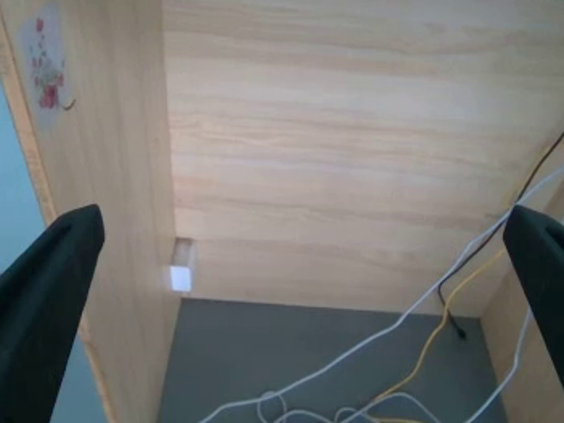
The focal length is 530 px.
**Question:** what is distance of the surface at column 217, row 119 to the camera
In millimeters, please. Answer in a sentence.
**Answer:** The distance between the lens and the surface at column 217, row 119 is 939 millimeters.

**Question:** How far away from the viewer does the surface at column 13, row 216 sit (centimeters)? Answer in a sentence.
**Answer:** The distance between the lens and the surface at column 13, row 216 is 159.6 centimeters.

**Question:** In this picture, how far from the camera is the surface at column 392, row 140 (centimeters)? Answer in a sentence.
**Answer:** The range from the camera to the surface at column 392, row 140 is 96.6 centimeters.

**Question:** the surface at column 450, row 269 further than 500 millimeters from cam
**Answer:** Yes

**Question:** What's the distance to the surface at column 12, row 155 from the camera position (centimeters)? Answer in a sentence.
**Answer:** The surface at column 12, row 155 is at a depth of 174.7 centimeters.

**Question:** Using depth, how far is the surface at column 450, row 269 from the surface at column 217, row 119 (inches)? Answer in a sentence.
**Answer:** Measured point to point, the surface at column 450, row 269 and the surface at column 217, row 119 are 23.7 inches apart.

